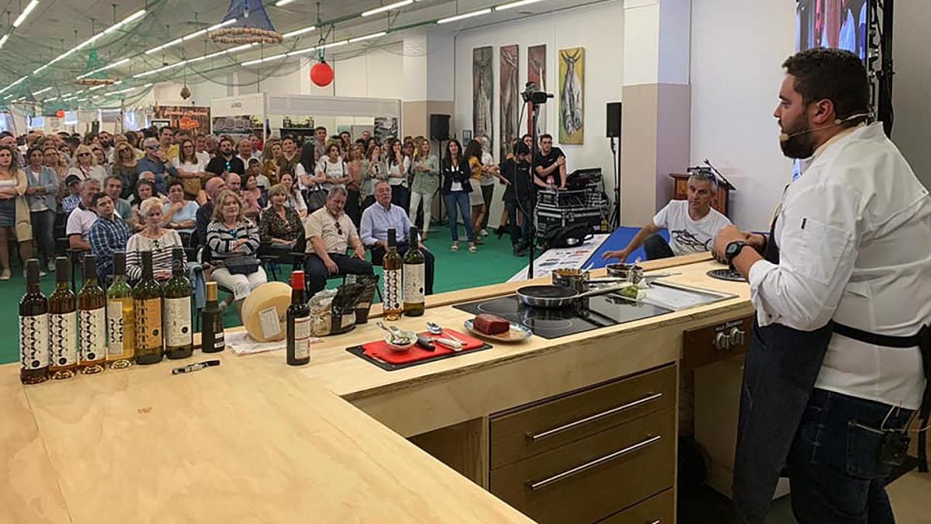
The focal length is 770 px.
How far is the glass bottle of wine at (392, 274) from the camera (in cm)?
242.2
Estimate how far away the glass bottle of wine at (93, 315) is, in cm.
179.8
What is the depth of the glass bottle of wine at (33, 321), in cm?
171.6
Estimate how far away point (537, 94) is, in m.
4.578
